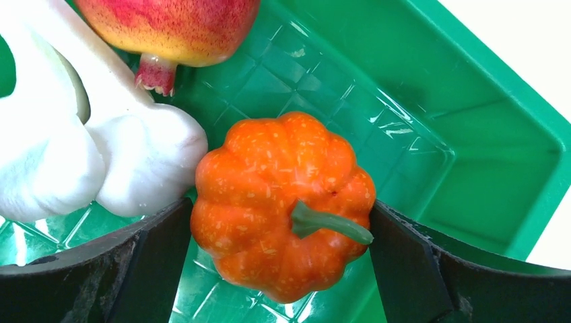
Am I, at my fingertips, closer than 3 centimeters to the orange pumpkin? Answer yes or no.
No.

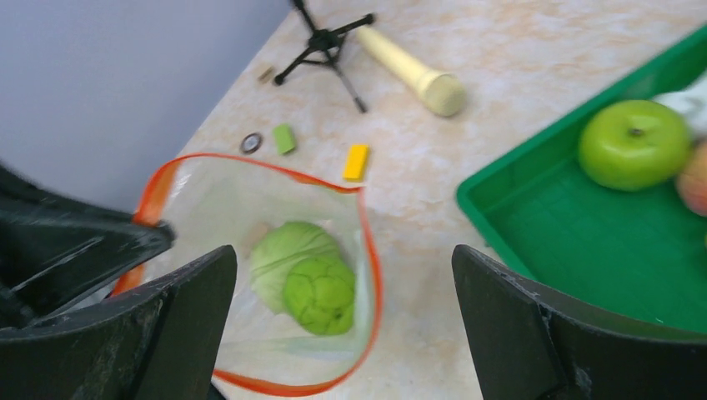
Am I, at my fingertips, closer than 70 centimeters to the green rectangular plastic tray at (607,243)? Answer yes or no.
Yes.

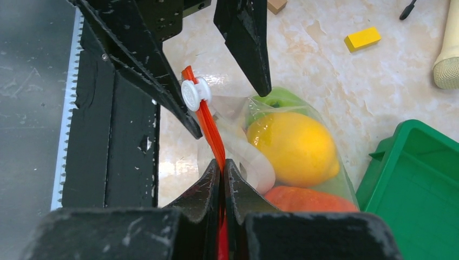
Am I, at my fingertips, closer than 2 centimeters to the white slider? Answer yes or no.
No.

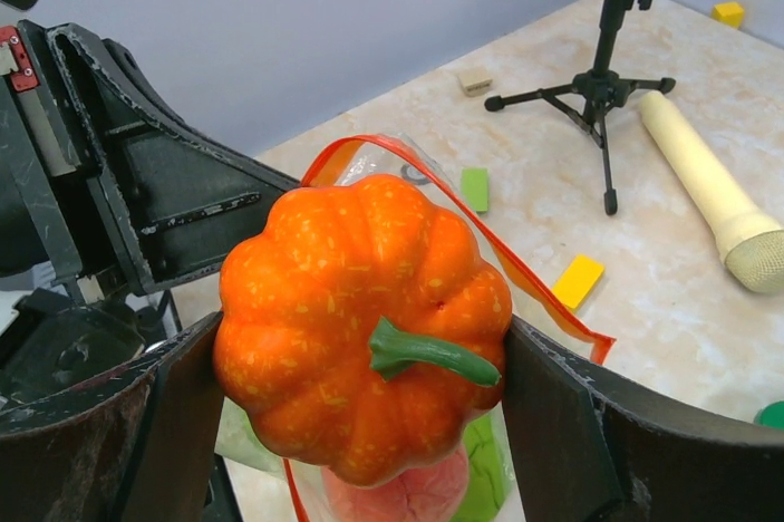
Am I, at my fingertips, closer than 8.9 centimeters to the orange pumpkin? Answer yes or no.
Yes.

